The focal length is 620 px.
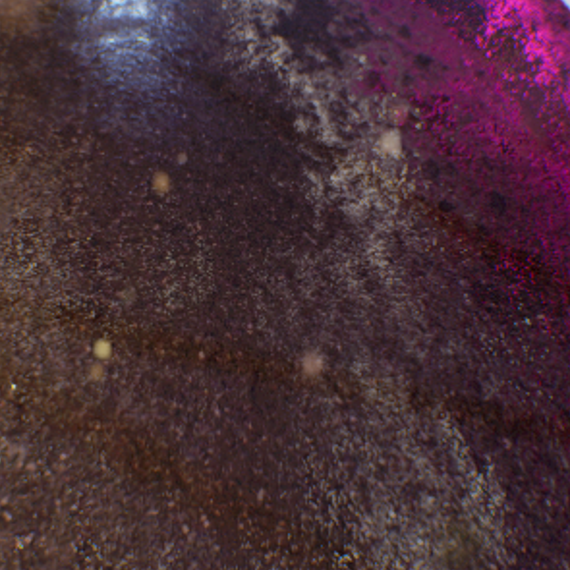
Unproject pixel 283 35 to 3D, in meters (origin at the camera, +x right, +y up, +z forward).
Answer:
(-0.03, 1.51, 3.69)

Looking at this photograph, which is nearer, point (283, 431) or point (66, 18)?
point (283, 431)

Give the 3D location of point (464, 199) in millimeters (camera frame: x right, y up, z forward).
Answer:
(852, 419, 3082)

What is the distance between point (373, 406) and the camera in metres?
2.31

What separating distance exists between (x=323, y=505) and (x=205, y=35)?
2.71 metres

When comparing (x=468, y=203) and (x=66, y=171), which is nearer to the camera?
(x=66, y=171)

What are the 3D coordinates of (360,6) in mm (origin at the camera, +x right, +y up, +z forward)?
(476, 1833, 4055)

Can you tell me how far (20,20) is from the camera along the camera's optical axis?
3.34 meters

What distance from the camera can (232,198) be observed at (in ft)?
9.20

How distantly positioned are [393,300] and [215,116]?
133 centimetres

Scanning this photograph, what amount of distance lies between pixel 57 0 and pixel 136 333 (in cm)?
238

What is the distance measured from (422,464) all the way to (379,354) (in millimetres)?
436

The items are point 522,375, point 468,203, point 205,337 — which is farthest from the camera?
point 468,203

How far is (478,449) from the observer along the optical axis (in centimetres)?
229

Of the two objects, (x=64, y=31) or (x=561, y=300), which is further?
(x=64, y=31)

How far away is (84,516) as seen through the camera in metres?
1.88

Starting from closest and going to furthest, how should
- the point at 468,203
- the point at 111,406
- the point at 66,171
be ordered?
the point at 111,406 → the point at 66,171 → the point at 468,203

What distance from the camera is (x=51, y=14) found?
3421 mm

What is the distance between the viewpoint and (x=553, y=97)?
3.77 meters

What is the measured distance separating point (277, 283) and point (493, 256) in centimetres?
103

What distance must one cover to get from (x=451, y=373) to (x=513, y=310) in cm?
47

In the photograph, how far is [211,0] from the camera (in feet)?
12.5

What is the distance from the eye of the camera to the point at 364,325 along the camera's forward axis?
252 cm
